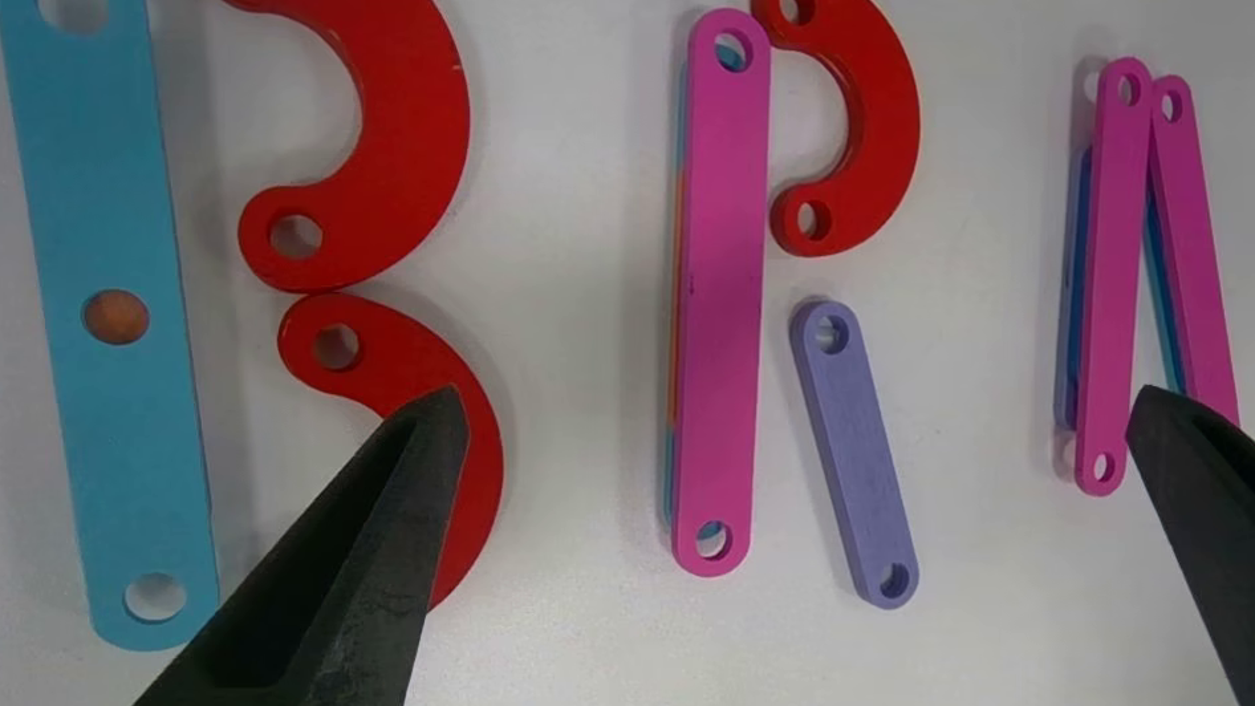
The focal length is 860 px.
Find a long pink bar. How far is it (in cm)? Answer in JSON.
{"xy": [719, 284], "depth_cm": 20.0}
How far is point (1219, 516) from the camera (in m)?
0.097
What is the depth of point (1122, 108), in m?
0.250
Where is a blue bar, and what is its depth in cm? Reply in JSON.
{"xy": [102, 312], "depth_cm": 14.8}
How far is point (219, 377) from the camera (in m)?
0.165
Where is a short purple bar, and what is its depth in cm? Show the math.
Pixel: (856, 449)
Edges: (815, 297), (895, 608)
Size in pixels = sqrt((895 - 815)^2 + (608 - 297)^2) = 321 px
True size: about 8.8 cm
Depth = focal length * true size / size in pixels = 860 * 8.8 / 321 = 23.6 cm
